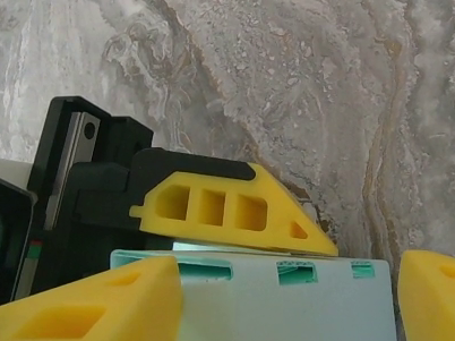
Prompt: Looking at the image, how far left or right of the fingertips is the box at (x=273, y=321)? I need it in mm. Leave out the unit. Use signs: + is right.
Response: -4

Prompt: Per the end effector's camera, does it need to go up or down to point at the box at (x=273, y=321)?
Response: down

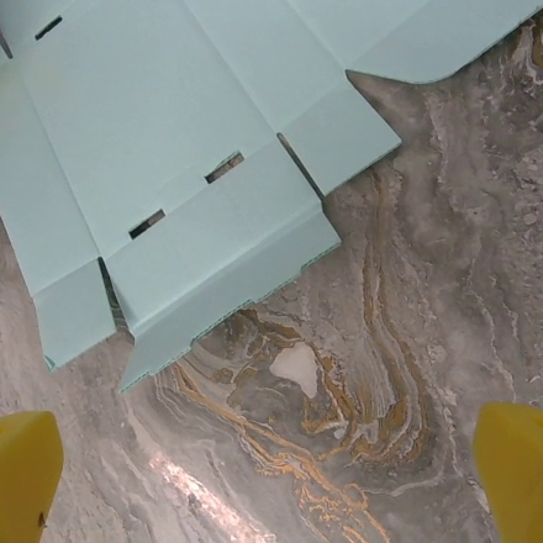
Prompt: Looking at the image, how far left or right of the fingertips is the paper box at (x=174, y=111)? I need it in mm. Leave out the unit. Use signs: + is right.
Response: -44

Prompt: Per the end effector's camera, does it need to go up or down to point at the paper box at (x=174, y=111)?
Response: up

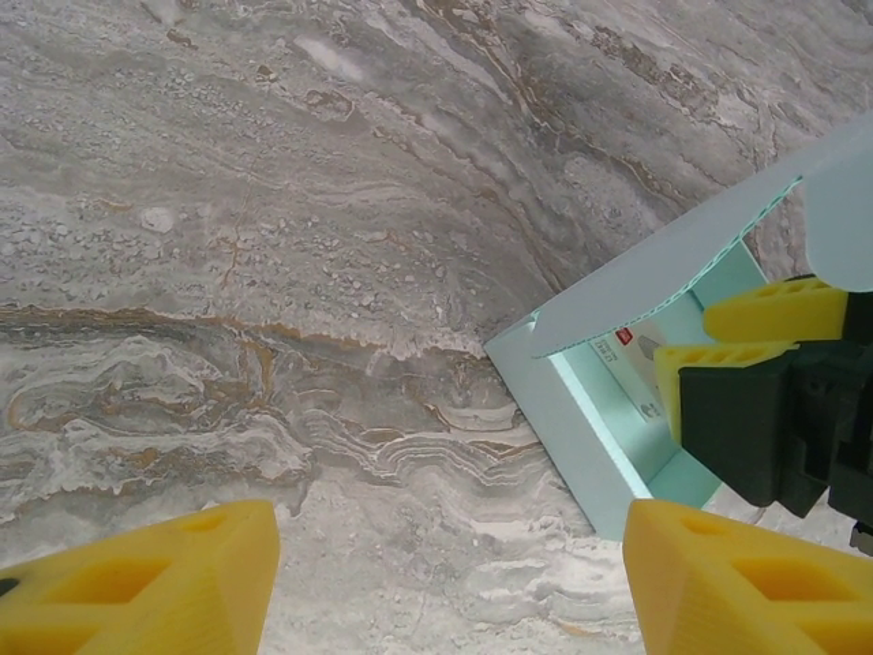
Prompt: Looking at the image, how far left or right of the fingertips is the paper box at (x=580, y=396)? I need it in mm. Leave out the unit. Positive means right.
Response: 50

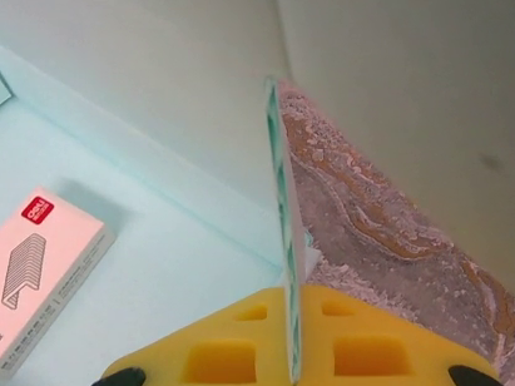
Prompt: Looking at the image, how far left or right of the fingertips is the small staple packet at (x=13, y=280)? I need it in mm. Leave out the unit. Positive means right.
Response: -90

